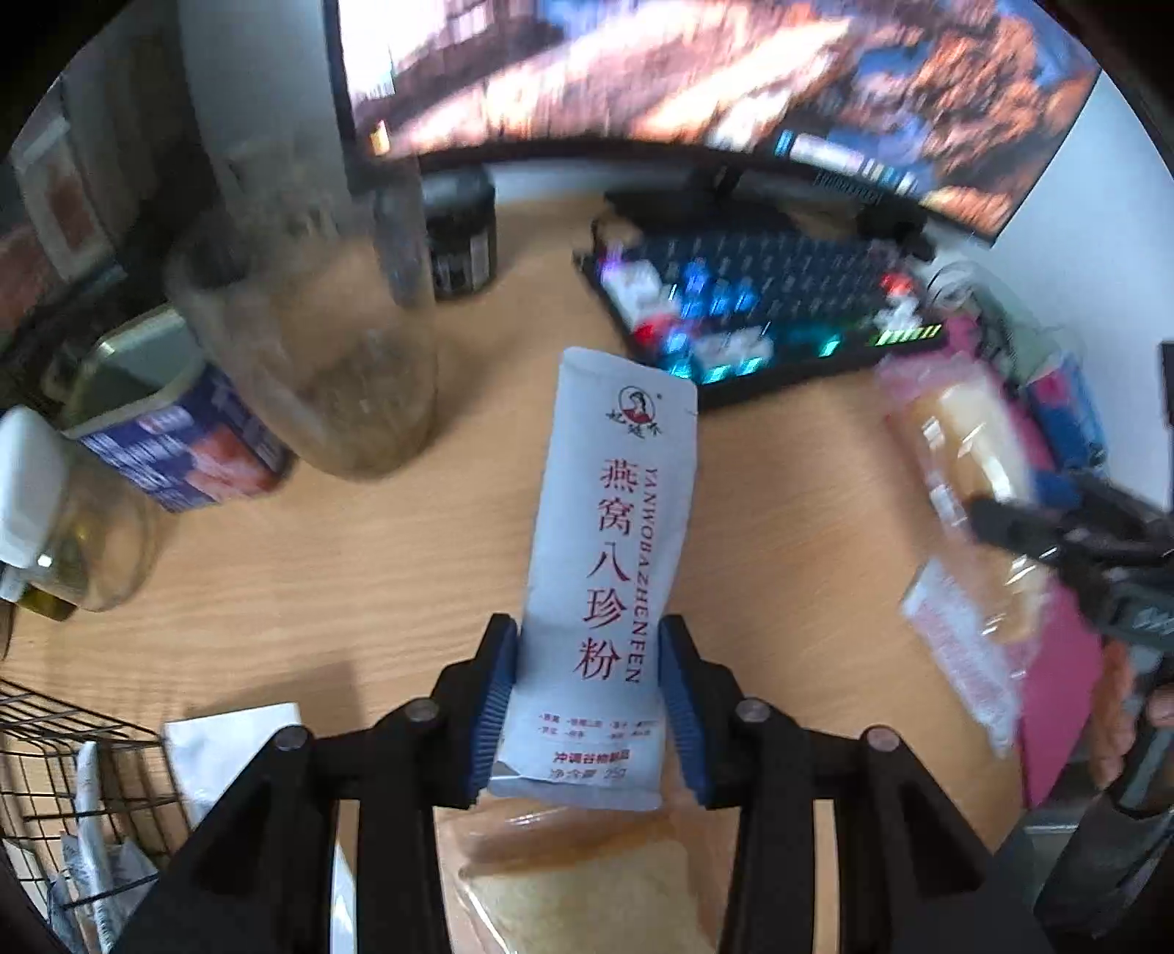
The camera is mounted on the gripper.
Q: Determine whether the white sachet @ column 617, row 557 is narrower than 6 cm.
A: yes
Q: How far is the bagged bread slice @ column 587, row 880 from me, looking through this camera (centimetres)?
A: 11.5 cm
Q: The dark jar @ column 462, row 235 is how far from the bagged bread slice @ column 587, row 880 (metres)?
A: 0.292 m
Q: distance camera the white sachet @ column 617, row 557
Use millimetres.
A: 122 mm
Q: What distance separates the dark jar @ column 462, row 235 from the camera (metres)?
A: 0.201 m
